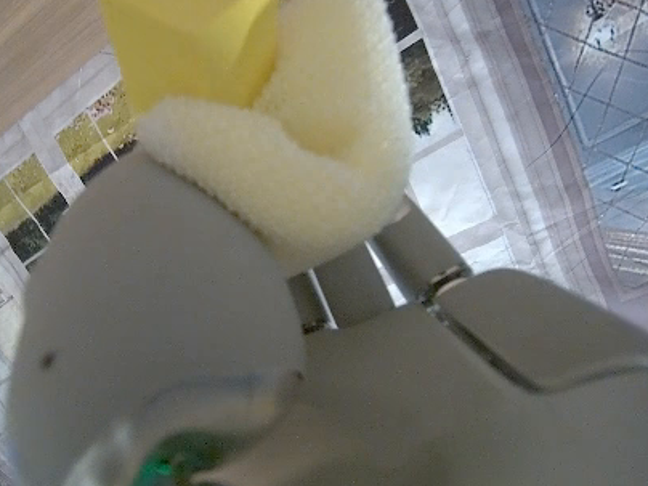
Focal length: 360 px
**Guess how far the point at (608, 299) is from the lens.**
That's 58.4 cm.

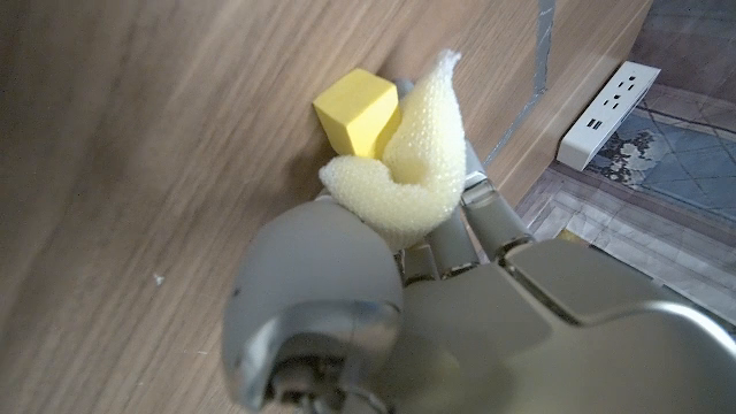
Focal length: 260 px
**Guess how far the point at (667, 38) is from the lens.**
That's 34.6 cm.

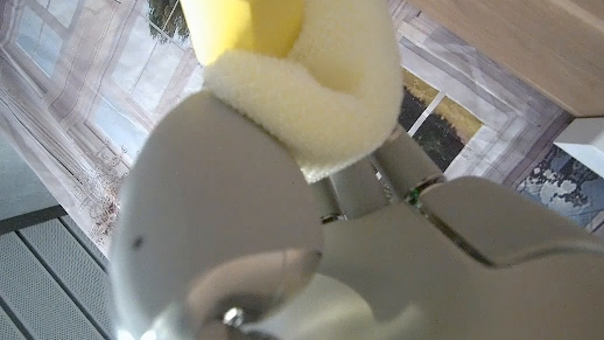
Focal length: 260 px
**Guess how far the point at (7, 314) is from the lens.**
That's 94.0 cm.

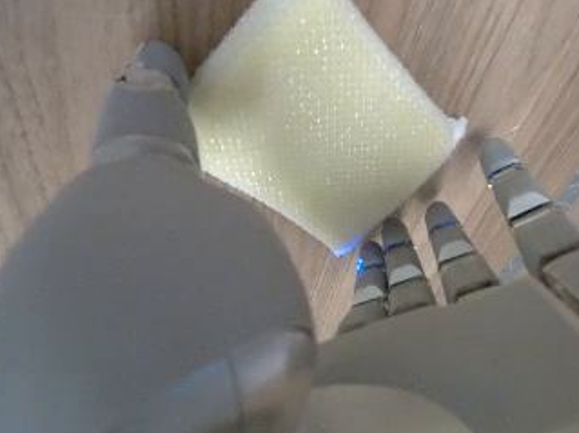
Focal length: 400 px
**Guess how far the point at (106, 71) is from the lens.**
That's 12.7 cm.

